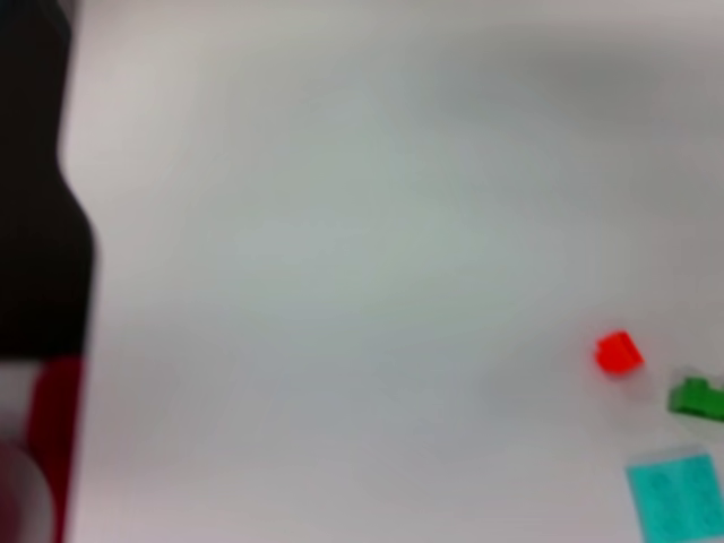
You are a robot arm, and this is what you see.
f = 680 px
How much distance separates the camera from the point at (475, 97)?
33.7 cm
Find the depth of the point at (312, 508).
27.7 cm
Range to the point at (675, 215)?
31.1 cm
Distance of the point at (127, 208) from the lens?
32.7 cm
Looking at this photo, what's the depth of the point at (617, 306)?
29.9 cm
